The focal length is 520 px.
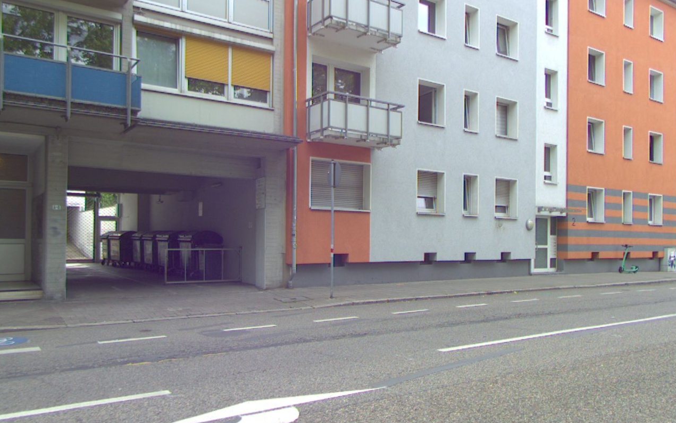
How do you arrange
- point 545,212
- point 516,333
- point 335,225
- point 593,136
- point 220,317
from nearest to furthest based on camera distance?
point 516,333, point 220,317, point 335,225, point 545,212, point 593,136

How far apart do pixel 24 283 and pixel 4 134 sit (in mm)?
3670

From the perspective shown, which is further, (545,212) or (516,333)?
(545,212)

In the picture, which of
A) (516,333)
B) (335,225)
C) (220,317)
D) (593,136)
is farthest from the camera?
(593,136)

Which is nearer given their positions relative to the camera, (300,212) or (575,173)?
(300,212)

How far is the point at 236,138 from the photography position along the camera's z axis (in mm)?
12671

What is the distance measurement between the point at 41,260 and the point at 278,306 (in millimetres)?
5065

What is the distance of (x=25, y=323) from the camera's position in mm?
8079

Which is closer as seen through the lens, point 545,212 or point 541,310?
point 541,310

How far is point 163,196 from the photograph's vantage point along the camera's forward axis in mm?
20364

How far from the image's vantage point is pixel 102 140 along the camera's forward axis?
38.1 feet

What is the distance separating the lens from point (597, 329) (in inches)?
335

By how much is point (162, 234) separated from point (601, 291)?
12947 mm

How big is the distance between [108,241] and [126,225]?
212 cm

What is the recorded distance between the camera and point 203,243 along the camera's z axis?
1488 cm

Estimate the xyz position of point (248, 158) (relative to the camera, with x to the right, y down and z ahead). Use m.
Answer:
(-2.43, -1.38, 14.04)

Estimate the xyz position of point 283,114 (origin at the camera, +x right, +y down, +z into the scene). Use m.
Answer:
(-1.48, -2.48, 13.92)

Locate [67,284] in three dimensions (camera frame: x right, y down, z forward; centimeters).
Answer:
(-659, 169, 1212)

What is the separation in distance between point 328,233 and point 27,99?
803cm

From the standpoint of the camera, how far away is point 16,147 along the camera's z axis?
12.2 m

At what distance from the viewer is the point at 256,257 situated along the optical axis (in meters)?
13.8

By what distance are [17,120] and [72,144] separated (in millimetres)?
1301

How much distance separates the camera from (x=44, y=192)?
10.4 m
